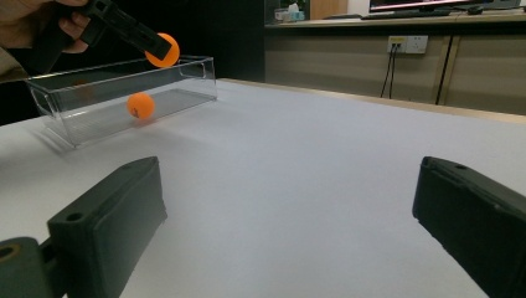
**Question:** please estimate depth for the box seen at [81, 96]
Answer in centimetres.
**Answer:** 33.9 centimetres

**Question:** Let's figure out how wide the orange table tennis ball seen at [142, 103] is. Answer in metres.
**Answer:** 0.039 metres

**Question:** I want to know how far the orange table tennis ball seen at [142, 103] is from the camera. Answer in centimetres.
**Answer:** 40.0 centimetres

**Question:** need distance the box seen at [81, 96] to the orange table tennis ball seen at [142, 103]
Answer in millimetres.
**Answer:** 79 millimetres

